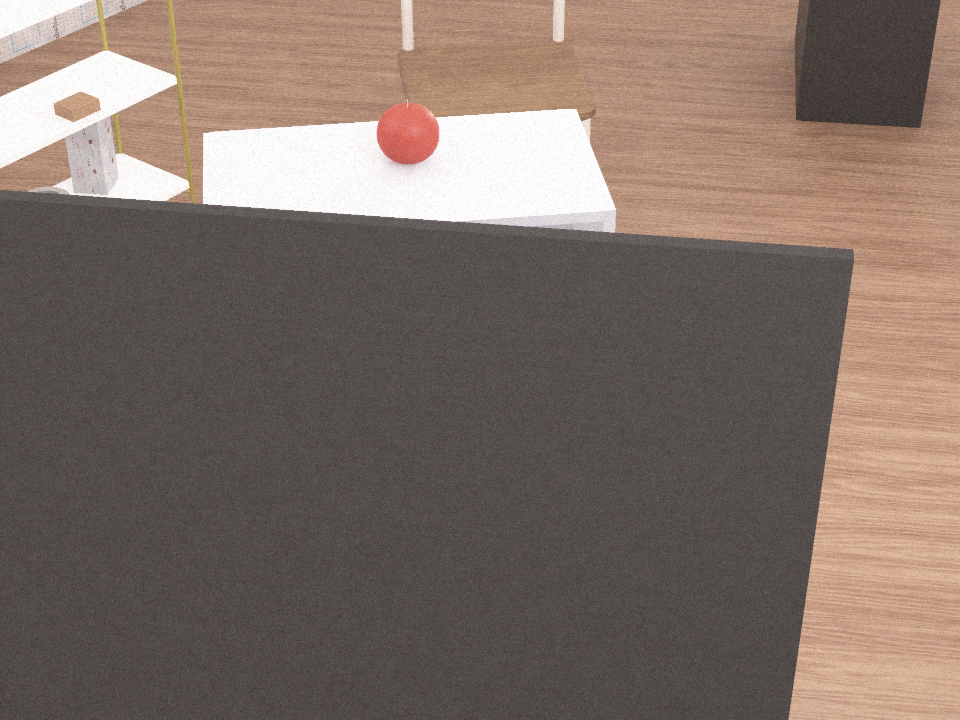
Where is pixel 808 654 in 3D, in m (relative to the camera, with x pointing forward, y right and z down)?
(3.106, 0.606, 0.543)

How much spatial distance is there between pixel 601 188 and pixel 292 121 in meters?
2.860

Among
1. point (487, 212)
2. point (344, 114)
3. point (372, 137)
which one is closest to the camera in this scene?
point (487, 212)

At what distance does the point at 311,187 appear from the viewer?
85.18 inches

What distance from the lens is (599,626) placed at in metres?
2.048

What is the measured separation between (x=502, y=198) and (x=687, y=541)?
0.502 m

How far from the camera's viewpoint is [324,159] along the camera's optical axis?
2226mm

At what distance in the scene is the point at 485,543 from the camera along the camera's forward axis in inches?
78.68

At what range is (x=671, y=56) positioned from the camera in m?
5.239

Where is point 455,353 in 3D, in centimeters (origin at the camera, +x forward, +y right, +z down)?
(184.7, -2.7, -0.7)

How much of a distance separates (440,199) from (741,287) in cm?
52.1

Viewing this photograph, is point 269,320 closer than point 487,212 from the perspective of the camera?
Yes

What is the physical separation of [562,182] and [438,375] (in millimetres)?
419

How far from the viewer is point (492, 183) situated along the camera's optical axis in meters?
2.170

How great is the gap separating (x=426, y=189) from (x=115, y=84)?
1.453m

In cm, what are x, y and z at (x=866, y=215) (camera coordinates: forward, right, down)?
(442.6, 101.6, -38.0)

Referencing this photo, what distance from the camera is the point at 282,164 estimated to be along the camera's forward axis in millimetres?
2215

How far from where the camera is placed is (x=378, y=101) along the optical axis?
16.380 ft

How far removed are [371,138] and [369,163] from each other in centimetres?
7.1

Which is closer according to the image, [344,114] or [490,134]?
[490,134]

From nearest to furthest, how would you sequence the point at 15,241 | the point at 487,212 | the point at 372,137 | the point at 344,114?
1. the point at 15,241
2. the point at 487,212
3. the point at 372,137
4. the point at 344,114

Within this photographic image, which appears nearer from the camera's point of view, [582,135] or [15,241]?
[15,241]

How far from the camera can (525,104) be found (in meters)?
3.944
